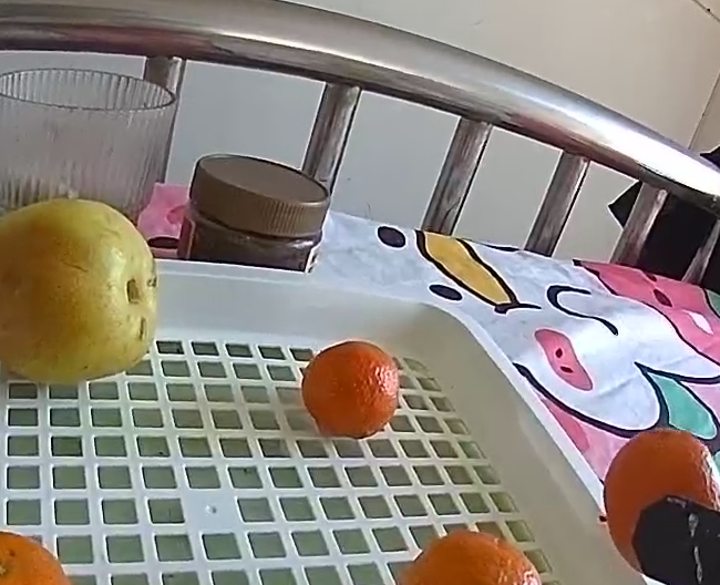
**Which of the two, the point at (469, 155) or the point at (420, 191), is further from the camera?**
the point at (420, 191)

**Which of the two, the point at (312, 234) or the point at (459, 545), is further from the camera?**
the point at (312, 234)

**Which of the two, the point at (689, 401) or the point at (628, 79), is further from the camera?**
the point at (628, 79)

**Depth of the point at (680, 285) from the viewer?**
0.720 metres

**Using depth, how far is the point at (469, 155) from the point at (680, 285)?**
0.296 metres

